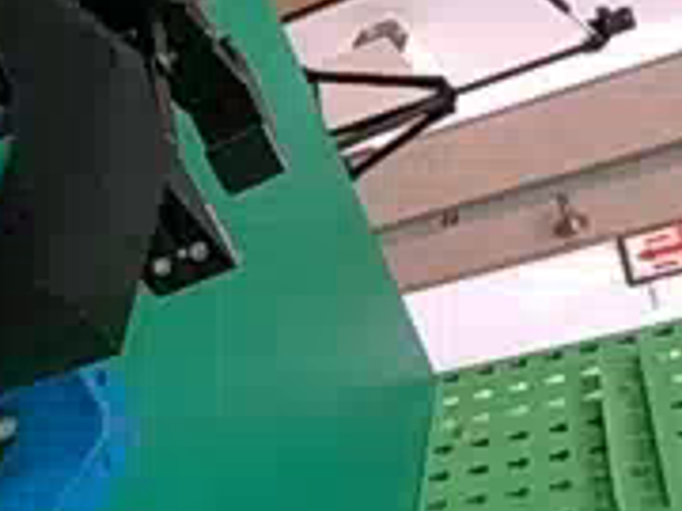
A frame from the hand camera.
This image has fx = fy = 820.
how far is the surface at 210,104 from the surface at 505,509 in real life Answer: ~72.4 cm
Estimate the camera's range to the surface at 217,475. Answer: The camera is 61.6 cm from the surface at 217,475.
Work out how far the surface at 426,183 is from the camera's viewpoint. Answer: Depth: 218.4 cm.
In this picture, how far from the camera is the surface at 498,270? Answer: Estimated at 165.9 cm.
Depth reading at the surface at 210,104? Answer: The surface at 210,104 sits about 32.9 cm away.
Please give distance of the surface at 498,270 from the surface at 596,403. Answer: Estimated: 66.4 cm.
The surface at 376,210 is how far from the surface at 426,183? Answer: Looks like 15.3 cm.
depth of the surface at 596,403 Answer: The depth is 101.3 cm.
